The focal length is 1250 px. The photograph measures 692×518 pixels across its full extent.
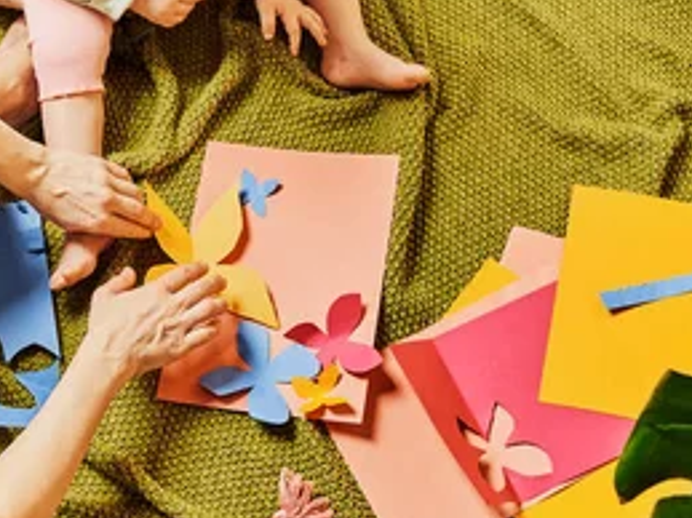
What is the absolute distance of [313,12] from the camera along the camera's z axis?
136 centimetres

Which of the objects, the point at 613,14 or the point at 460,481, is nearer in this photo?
the point at 460,481

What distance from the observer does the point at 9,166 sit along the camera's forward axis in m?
1.19

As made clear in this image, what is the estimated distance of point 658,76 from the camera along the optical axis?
54.2 inches

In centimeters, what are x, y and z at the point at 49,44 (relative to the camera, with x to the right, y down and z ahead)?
(-30, -22, 126)

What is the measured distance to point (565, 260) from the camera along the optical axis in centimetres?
126

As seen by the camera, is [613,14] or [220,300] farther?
[613,14]

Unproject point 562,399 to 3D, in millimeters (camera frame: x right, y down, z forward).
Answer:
(201, 132, 1194)

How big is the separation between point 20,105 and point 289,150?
0.93ft

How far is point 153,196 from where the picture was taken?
127 cm

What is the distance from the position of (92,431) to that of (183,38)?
0.51 meters

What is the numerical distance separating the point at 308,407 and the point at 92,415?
23 cm

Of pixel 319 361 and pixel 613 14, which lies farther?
pixel 613 14

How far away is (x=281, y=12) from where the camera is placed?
134cm

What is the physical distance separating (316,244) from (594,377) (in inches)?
11.6

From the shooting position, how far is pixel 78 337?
1207mm

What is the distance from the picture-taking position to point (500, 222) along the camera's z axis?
129cm

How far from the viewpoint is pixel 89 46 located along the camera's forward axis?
1.26 m

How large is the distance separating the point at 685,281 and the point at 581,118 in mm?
211

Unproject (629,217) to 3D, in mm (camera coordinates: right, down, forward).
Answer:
(277, -39, 1282)

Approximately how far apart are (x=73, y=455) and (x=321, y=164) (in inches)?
17.2
